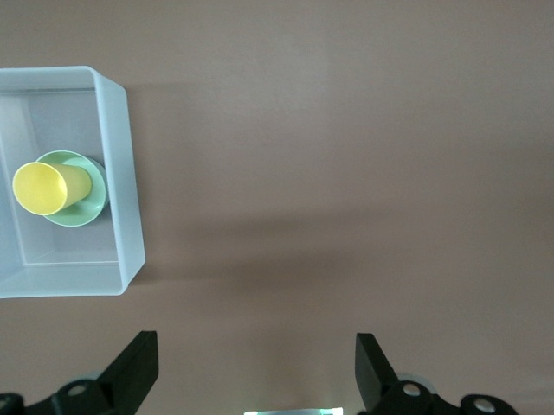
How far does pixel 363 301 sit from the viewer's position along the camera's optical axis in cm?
61.5

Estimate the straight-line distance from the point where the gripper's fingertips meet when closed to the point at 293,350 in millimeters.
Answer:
518

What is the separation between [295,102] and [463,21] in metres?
0.284

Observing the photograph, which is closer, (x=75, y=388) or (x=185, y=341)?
(x=75, y=388)

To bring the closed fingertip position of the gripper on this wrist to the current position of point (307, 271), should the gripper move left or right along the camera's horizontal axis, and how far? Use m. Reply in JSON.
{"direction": "right", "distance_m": 0.061}

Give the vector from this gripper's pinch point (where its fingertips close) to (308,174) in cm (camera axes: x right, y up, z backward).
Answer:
(5.9, 12.4, -39.9)

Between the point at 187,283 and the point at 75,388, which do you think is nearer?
the point at 75,388

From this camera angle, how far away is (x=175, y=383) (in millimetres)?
656

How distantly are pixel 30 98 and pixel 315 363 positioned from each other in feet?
2.226

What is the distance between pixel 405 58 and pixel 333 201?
0.251 m

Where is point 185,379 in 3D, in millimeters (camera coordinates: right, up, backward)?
(-185, -330, -654)

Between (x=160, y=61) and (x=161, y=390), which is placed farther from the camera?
(x=161, y=390)

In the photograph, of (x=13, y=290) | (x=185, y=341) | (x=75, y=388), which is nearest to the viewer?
(x=75, y=388)

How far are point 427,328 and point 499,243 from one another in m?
0.201

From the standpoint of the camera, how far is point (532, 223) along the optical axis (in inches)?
22.88

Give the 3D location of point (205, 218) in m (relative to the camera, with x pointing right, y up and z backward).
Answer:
(-0.128, -0.012, -0.581)

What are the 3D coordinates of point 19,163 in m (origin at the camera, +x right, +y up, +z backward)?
(-0.439, 0.080, -0.561)

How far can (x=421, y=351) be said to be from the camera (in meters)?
0.638

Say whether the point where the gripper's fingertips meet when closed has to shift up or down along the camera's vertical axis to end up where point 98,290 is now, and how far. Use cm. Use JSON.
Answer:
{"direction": "down", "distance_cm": 5.8}

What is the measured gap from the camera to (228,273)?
60.3cm

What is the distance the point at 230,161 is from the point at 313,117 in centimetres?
15.4

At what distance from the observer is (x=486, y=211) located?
576 mm

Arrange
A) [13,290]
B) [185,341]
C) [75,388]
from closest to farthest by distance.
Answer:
1. [75,388]
2. [13,290]
3. [185,341]

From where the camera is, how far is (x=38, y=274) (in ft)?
1.839

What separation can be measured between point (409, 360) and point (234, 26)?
2.192ft

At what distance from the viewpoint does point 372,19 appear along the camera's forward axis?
51.0 cm

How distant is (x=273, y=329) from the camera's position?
2.063 feet
